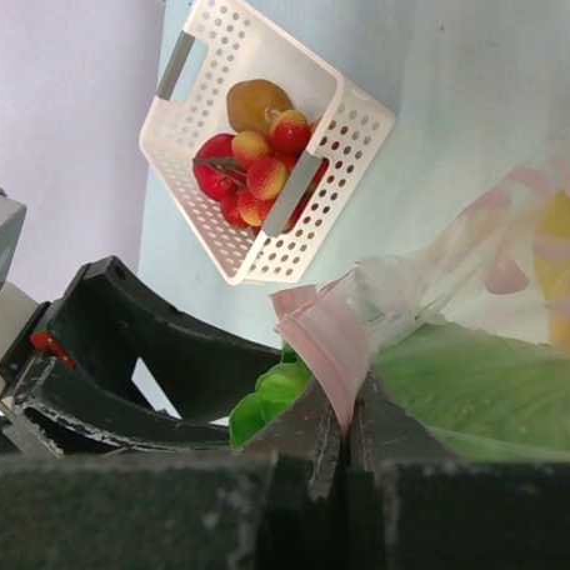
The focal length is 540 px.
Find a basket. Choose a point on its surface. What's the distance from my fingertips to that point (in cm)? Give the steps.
Where the fingertips would meet: at (347, 364), depth ≈ 14.9 cm
Basket: at (254, 53), depth ≈ 64.1 cm
Ahead = object depth - fingertip depth = 64.1 - 14.9 = 49.2 cm
Right of the fingertips ≈ -11.3 cm
Down from the fingertips ≈ -31.6 cm
Total distance = √(ahead² + right² + down²) = √(49.2² + (-11.3)² + (-31.6)²) = 59.6 cm
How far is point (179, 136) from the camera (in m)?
0.671
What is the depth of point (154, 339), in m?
0.257
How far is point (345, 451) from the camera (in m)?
0.084
